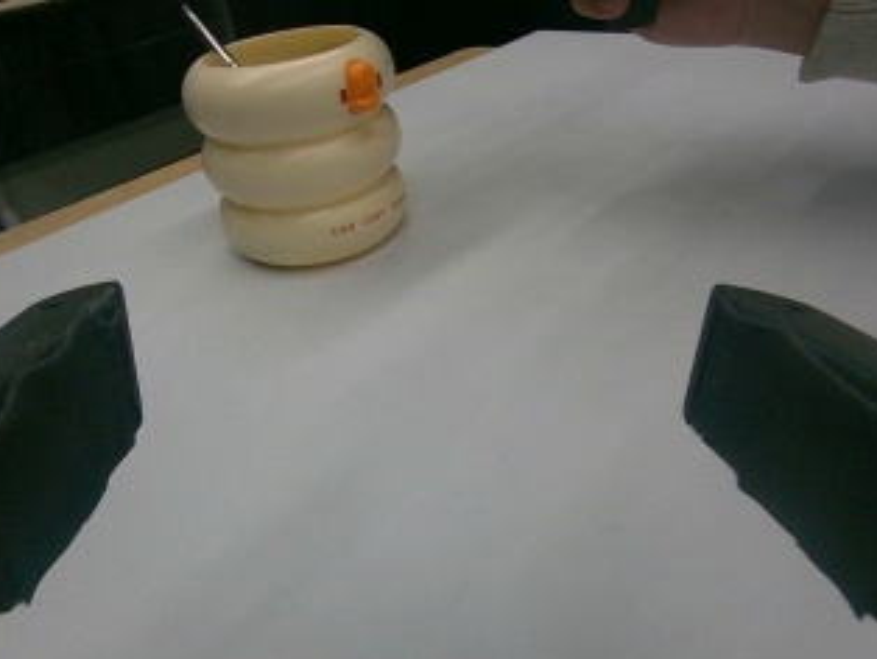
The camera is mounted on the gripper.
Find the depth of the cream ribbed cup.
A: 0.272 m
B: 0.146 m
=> A
